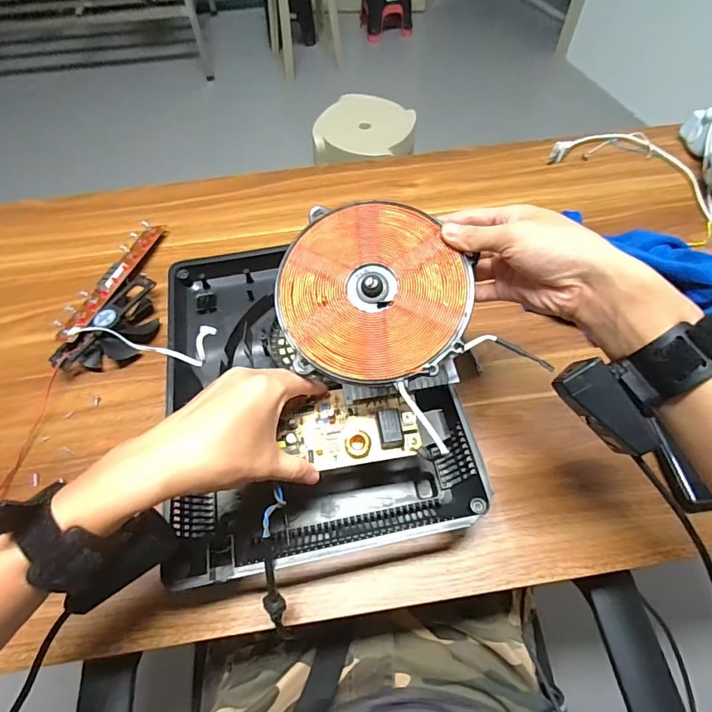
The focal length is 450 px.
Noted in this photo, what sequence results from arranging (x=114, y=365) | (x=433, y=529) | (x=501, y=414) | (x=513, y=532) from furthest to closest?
(x=114, y=365)
(x=501, y=414)
(x=513, y=532)
(x=433, y=529)

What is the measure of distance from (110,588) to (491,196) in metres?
0.623

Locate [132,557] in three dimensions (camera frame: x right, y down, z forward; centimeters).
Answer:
(-15.1, 13.6, 30.3)

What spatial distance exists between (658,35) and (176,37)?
6.848 feet

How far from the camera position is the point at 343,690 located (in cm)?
46.7

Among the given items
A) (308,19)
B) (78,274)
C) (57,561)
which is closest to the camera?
(57,561)

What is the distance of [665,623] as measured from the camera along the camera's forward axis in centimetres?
46.6

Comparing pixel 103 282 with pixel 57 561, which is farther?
pixel 103 282

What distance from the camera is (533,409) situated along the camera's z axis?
1.530ft

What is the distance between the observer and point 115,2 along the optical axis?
6.596 feet

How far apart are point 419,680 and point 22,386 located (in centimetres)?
53.7

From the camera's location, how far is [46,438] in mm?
473

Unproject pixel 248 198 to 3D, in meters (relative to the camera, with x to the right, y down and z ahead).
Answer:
(-0.156, -0.227, 0.649)

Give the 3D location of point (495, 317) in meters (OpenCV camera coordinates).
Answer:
(0.165, -0.046, 0.529)

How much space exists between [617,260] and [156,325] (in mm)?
474

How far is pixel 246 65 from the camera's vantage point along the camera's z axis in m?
2.263

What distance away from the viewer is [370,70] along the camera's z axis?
246.3 centimetres

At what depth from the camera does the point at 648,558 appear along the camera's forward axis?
397 mm

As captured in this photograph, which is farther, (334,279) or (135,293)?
(135,293)

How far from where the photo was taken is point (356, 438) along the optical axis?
1.228 ft

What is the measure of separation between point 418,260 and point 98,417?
37.4 centimetres

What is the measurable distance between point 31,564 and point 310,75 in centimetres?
256.0
